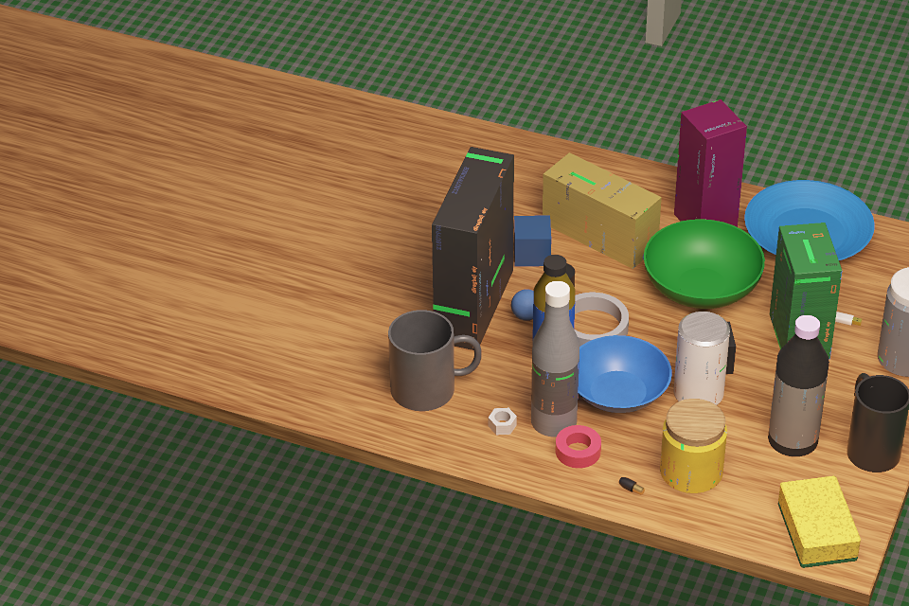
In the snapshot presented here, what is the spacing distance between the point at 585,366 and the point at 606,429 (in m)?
0.103

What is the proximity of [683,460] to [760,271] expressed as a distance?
0.390m

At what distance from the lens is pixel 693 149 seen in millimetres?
3220

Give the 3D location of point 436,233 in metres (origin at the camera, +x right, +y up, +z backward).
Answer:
(-0.024, 0.090, -3.017)

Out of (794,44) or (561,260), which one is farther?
(794,44)

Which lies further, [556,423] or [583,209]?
[583,209]

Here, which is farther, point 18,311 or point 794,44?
point 794,44

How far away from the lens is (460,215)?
118.96 inches

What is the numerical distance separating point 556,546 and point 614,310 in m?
1.015

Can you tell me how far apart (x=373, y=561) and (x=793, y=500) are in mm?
1343

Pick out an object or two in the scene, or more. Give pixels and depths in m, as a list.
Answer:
- nut (502,426): 3.010 m

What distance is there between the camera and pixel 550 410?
298.4 centimetres

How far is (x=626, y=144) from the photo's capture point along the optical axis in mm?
4941

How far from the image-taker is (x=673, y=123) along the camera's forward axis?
4.993 meters

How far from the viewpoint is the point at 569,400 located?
2979 mm

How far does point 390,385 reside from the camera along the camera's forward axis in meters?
3.071

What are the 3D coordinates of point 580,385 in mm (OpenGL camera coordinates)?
(167, -109, -3064)

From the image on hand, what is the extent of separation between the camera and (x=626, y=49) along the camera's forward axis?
17.034 ft
